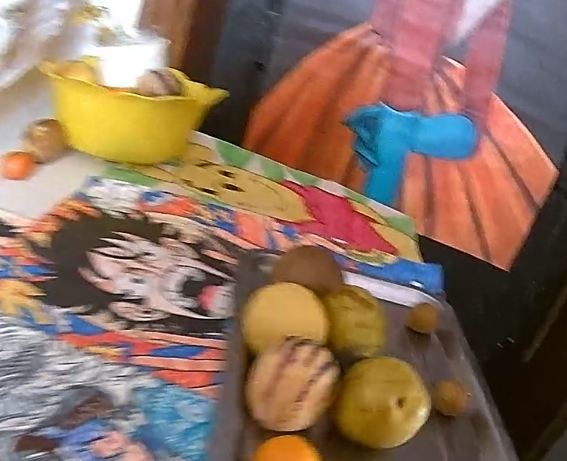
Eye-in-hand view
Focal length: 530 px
the point at x=563, y=290 observed depth = 40.1 inches
sensor-to-point at x=128, y=217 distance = 18.7 inches
the point at x=32, y=339 distance from lens = 11.0 inches
the point at x=270, y=93 ↔ the point at x=128, y=217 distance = 21.4 inches
the point at x=288, y=13 camera depth = 35.0 inches
est. distance the point at x=464, y=377 to the point at x=288, y=13 = 28.1 inches
the point at x=464, y=377 distance from lens = 15.4 inches
depth at the point at x=320, y=264 = 16.1 inches
